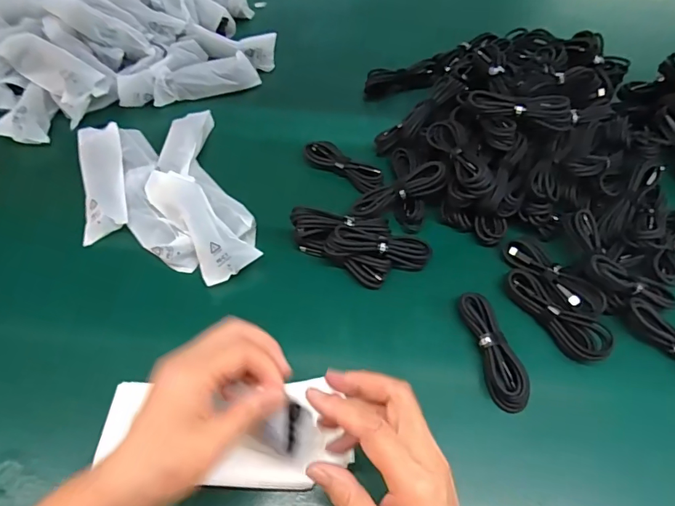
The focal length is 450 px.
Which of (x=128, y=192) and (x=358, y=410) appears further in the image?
(x=128, y=192)

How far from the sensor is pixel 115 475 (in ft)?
0.814

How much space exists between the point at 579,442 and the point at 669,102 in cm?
45.3

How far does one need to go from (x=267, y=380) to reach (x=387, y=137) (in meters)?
0.362

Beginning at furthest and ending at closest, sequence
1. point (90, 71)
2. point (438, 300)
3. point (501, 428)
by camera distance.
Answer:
point (90, 71)
point (438, 300)
point (501, 428)

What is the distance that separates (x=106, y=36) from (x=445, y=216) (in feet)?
1.715

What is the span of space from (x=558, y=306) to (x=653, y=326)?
0.090 metres

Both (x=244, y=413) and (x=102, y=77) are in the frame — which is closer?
(x=244, y=413)

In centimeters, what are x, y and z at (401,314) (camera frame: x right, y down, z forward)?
(6.5, 6.1, 45.0)

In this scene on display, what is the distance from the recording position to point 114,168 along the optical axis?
1.700 ft

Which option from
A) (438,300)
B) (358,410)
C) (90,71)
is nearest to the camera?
(358,410)

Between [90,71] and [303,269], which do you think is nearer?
[303,269]

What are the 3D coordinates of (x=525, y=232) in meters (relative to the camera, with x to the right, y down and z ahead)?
(0.212, -0.023, 0.502)

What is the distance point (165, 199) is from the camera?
490 mm

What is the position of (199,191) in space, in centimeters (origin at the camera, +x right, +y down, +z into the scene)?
(-15.0, -6.8, 49.3)

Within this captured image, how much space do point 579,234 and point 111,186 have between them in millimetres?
509

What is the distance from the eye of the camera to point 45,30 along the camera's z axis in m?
0.619

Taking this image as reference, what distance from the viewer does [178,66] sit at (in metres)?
0.631

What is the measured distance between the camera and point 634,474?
384 mm

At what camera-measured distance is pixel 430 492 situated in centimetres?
25.2

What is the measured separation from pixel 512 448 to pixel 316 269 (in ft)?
0.815

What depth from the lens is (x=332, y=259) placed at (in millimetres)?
479

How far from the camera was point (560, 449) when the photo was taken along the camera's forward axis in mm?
389
